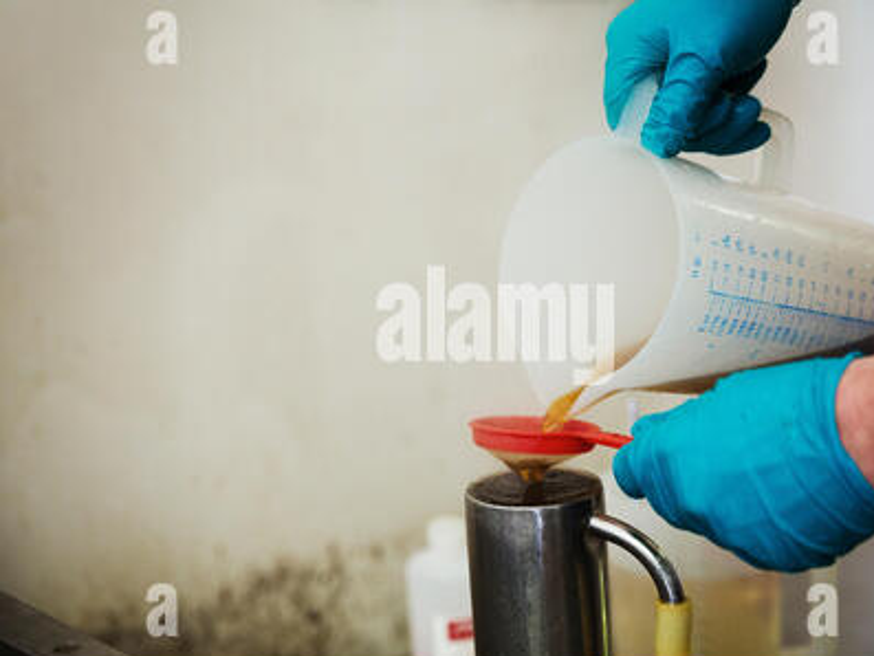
Question: Work out which of the blue latex glove @ <758, 467> and the white plastic bottle @ <441, 595> is closer to the camera.
Answer: That would be the blue latex glove.

Question: how long is the thing, the red plastic funnel @ <538, 439>
Answer: I'd say 0.097 m.

Question: In this picture, how far from the camera is the red plastic funnel @ <538, 439>?
Answer: Looks like 0.513 m.

